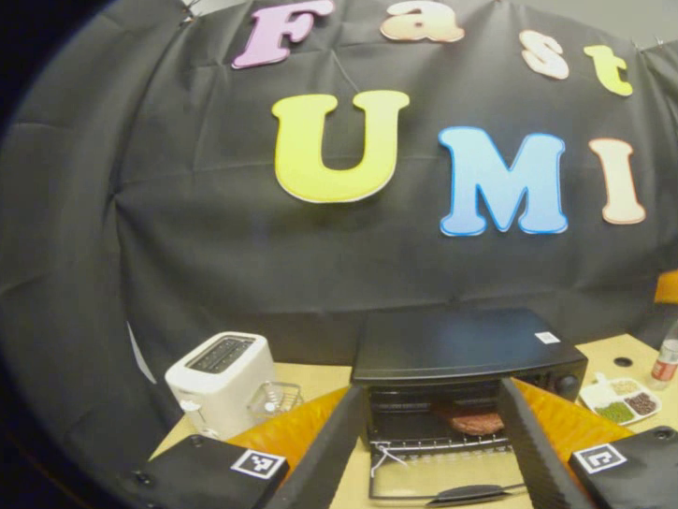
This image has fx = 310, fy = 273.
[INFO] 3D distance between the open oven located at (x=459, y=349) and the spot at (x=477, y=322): 5 inches
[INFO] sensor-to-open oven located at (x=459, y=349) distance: 16 inches
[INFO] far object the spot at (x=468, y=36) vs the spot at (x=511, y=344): the spot at (x=468, y=36)
